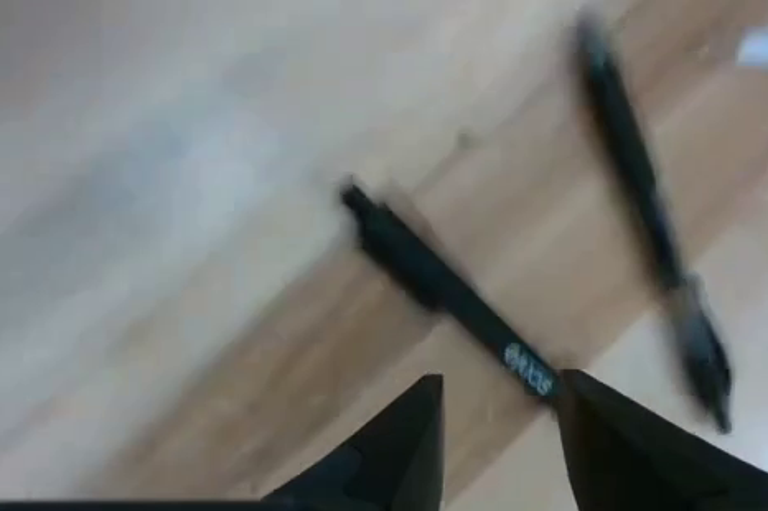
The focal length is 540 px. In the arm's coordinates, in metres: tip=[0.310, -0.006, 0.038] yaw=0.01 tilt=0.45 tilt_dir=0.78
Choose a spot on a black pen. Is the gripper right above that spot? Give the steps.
Black pen: pixel (455, 297)
Where the gripper would land: (430, 361)
Error right in the image: about 0.005 m
Error up in the image: about 0.019 m
Image right, in the arm's axes = (cos(yaw), sin(yaw)) = (cos(0.01), sin(0.01)) = (1.000, 0.010)
Image up, in the arm's axes = (-sin(yaw), cos(yaw)) = (-0.010, 1.000)
Move = error right * image right + error up * image up = 0.005 * (1.000, 0.010) + 0.019 * (-0.010, 1.000) = (0.005, 0.019) m
Target = tip + move = (0.310, -0.006) + (0.005, 0.019) = (0.315, 0.013) m
Length of the move = sqrt(0.005^2 + 0.019^2) = 0.01965 m
Lined up (within 0.02 m)? 0.01965 < 0.02, so yes
